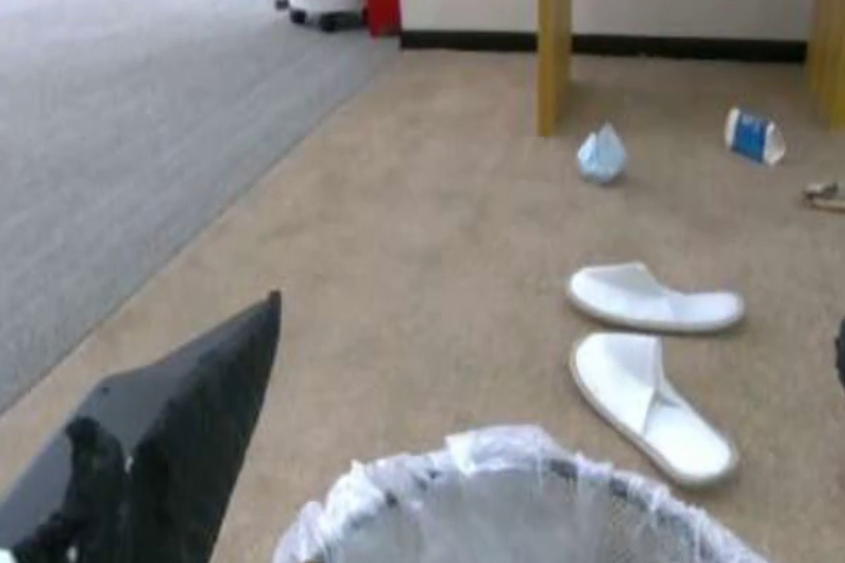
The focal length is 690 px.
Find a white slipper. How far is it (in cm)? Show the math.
Pixel: (617, 368)
Edge pixels: (597, 333), (704, 484)
Apparent size = √((704 - 597)² + (484 - 333)²) = 185 px
True size ≈ 22.2 cm
Distance from the camera = focal length · true size / apparent size = 690 · 22.2 / 185 = 82.8 cm
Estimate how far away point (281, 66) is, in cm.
207.7
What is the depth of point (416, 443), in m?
0.820
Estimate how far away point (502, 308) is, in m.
1.033
